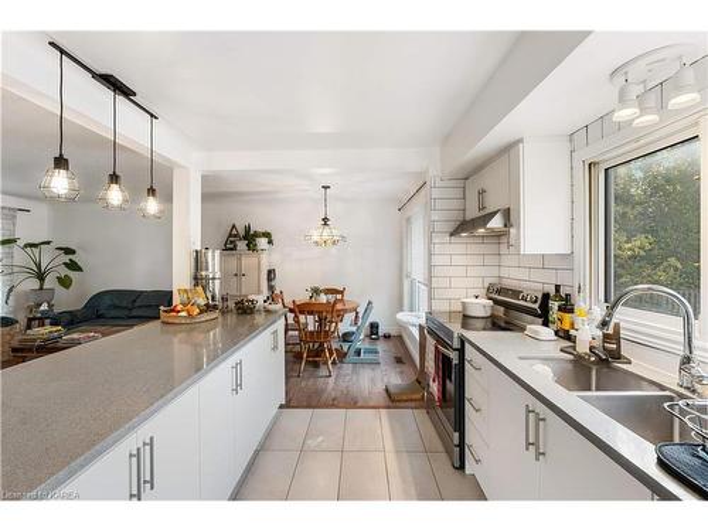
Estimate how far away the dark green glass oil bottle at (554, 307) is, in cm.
197.9
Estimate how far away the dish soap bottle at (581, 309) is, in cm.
168.3
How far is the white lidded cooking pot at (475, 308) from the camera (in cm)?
256.6
